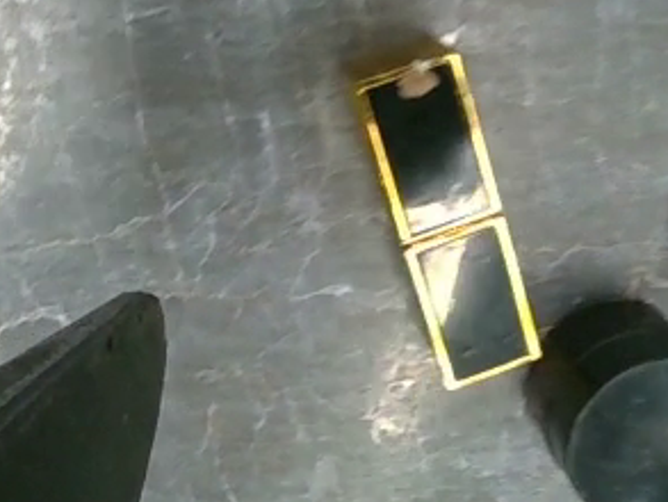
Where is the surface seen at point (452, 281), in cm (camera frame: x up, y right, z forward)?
(-0.7, 2.7, 21.8)

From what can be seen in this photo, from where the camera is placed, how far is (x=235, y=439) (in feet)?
0.82

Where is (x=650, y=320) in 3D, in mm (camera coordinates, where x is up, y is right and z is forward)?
(-17, 78, 238)

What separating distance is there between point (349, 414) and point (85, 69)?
0.10 metres

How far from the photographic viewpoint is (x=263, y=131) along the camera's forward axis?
0.22 meters

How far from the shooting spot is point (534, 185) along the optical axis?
23.5 centimetres

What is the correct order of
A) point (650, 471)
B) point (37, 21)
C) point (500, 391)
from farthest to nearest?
point (500, 391), point (650, 471), point (37, 21)

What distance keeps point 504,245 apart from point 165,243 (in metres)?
0.08

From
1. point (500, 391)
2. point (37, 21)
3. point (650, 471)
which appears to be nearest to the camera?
point (37, 21)

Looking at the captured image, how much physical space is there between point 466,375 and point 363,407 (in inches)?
1.36

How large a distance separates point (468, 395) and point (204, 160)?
91 millimetres

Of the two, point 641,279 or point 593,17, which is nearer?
point 593,17

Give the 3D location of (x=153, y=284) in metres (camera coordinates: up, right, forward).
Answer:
(-0.007, -0.041, 0.232)

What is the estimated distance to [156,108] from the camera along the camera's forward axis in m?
0.22

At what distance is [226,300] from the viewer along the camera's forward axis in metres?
0.24

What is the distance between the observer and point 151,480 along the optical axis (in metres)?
0.25

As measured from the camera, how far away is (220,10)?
21.2cm

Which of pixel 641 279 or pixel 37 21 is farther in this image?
pixel 641 279

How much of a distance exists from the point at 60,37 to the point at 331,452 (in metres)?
0.12

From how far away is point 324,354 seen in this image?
0.801 feet

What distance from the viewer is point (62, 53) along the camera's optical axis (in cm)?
21.2

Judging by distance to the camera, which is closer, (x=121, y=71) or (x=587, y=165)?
(x=121, y=71)
